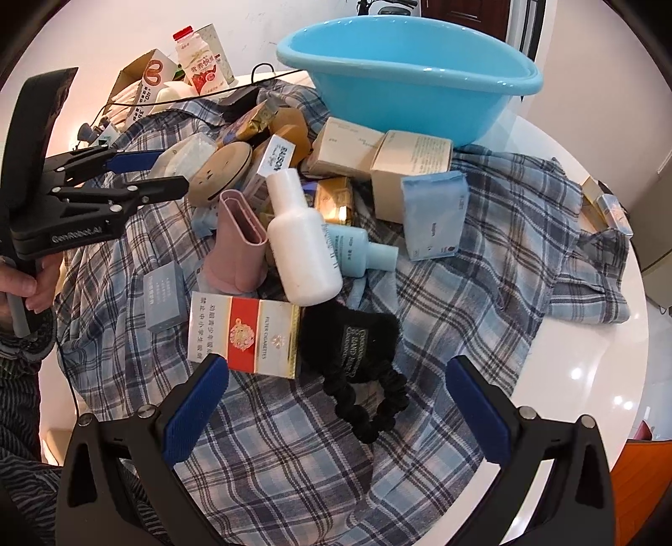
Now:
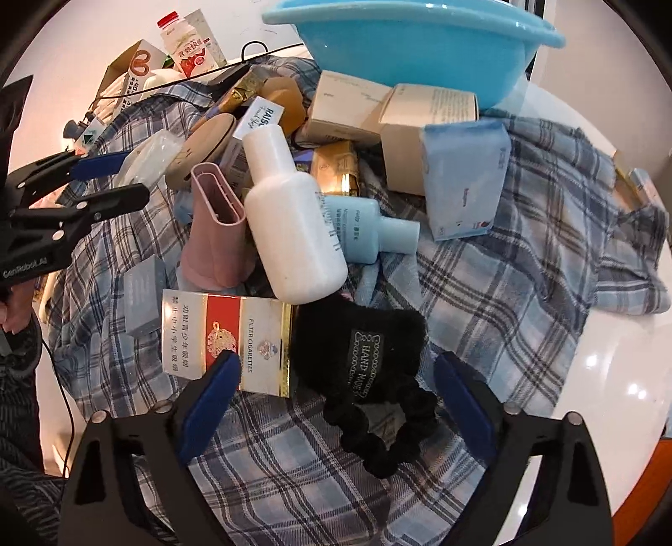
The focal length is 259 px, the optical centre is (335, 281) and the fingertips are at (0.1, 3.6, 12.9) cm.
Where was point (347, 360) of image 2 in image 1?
[340, 347]
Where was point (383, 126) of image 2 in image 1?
[374, 171]
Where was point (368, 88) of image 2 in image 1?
[365, 134]
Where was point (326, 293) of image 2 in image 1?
[326, 298]
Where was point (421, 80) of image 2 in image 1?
[409, 127]
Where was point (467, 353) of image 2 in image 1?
[432, 348]
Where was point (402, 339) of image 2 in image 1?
[382, 334]
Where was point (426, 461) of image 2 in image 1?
[400, 432]
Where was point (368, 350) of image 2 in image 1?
[356, 340]
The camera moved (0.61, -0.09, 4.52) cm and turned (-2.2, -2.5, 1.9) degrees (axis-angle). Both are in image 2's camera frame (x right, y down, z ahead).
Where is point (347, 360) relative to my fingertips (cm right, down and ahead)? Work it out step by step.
Match in image 1: (340, 347)
Lens distortion: small
Without the rotation = (340, 347) rotated by (2.2, 2.5, -1.9) degrees = (353, 336)
Parallax in y = 336 - 360 = -24 px
Pixels from centre = 336 - 281 = 55 px
Depth = (focal length * move down - pixels from centre * move ahead) / parallax = (259 * (-0.09) - 55 * 4.52) / (-24) = (-23.31 - 248.6) / (-24) = -271.91 / (-24) = 11.3 cm
Right of the camera = (x - centre x) * depth / focal length = (347 - 335) * 11.3 / 259 = 0.5 cm
Down from the camera = (y - centre y) * depth / focal length = (360 - 281) * 11.3 / 259 = 3.4 cm
Offset = (right, down, depth) - fingertips = (0.5, 3.4, 11.3) - (0.1, 3.6, 12.9) = (0.4, -0.2, -1.6) cm
Would closing now pinch that exact spot? yes
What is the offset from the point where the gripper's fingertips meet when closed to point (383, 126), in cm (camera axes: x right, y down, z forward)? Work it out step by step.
Match in image 1: (374, 171)
Lens distortion: too large to triangulate
Estimated depth: about 12.2 cm
Right of the camera: about 2.7 cm
Down from the camera: about -8.5 cm
Offset = (right, down, depth) - fingertips = (2.7, -8.5, 12.2) - (0.1, 3.6, 12.9) = (2.6, -12.1, -0.7) cm
Would closing now pinch that exact spot? no
